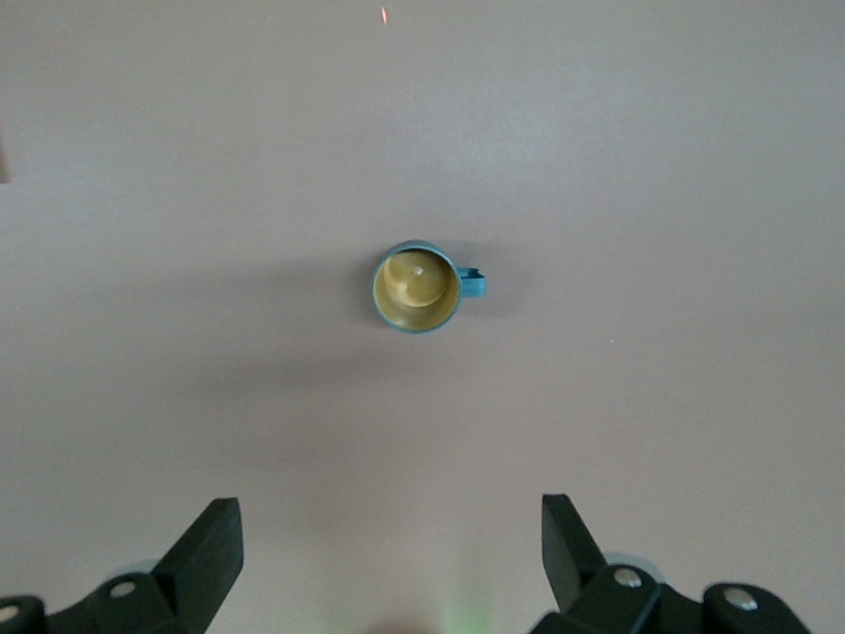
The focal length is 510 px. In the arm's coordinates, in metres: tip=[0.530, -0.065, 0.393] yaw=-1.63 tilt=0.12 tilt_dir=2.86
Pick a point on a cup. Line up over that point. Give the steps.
Cup: at (420, 287)
Spot straight below the gripper: (421, 289)
Gap right in the image: about -0.001 m
Gap up in the image: about 0.003 m
Image right, in the arm's axes = (cos(yaw), sin(yaw)) = (cos(-1.63), sin(-1.63)) = (-0.059, -0.998)
Image up, in the arm's axes = (-sin(yaw), cos(yaw)) = (0.998, -0.059)
Move = gap right * image right + gap up * image up = -0.001 * (-0.059, -0.998) + 0.003 * (0.998, -0.059) = (0.003, 0.001) m
New position = tip + move = (0.530, -0.065) + (0.003, 0.001) = (0.533, -0.064) m
Distance to move = sqrt(0.003^2 + 0.001^2) = 0.003 m
Already lined up (within 0.02 m)? 0.003 < 0.02, so yes
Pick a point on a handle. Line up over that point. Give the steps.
Handle: at (473, 283)
Spot straight below the gripper: (421, 289)
Gap right in the image: about 0.052 m
Gap up in the image: about 0.012 m
Image right, in the arm's axes = (cos(yaw), sin(yaw)) = (cos(-1.63), sin(-1.63)) = (-0.059, -0.998)
Image up, in the arm's axes = (-sin(yaw), cos(yaw)) = (0.998, -0.059)
Move = gap right * image right + gap up * image up = 0.052 * (-0.059, -0.998) + 0.012 * (0.998, -0.059) = (0.009, -0.053) m
New position = tip + move = (0.530, -0.065) + (0.009, -0.053) = (0.539, -0.118) m
Distance to move = sqrt(0.009^2 + (-0.053)^2) = 0.054 m
Already lined up (within 0.02 m)? 0.054 >= 0.02, so no
